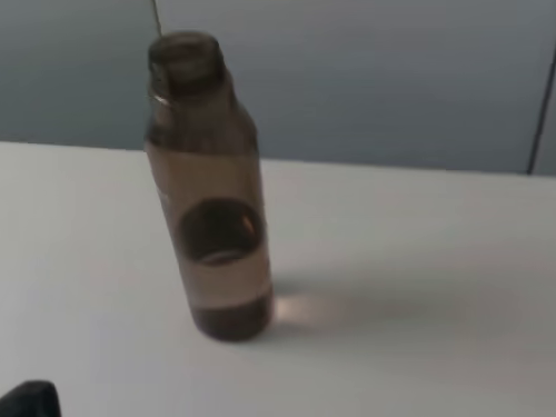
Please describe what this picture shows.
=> An open, see-through brownish bottle stands on a pale tabletop in front of grey panels, with a small dark object at the lower left edge.
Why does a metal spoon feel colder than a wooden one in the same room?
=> Metal conducts heat away from your hand faster than wood does.
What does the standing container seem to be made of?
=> Tinted see-through plastic or glass
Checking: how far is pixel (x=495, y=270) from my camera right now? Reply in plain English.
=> The camera is 0.506 m from pixel (x=495, y=270).
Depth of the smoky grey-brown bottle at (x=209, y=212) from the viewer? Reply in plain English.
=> Maybe 0.396 m.
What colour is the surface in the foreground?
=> The surface is white or off-white.
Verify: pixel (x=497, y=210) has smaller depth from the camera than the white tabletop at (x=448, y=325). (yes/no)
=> No
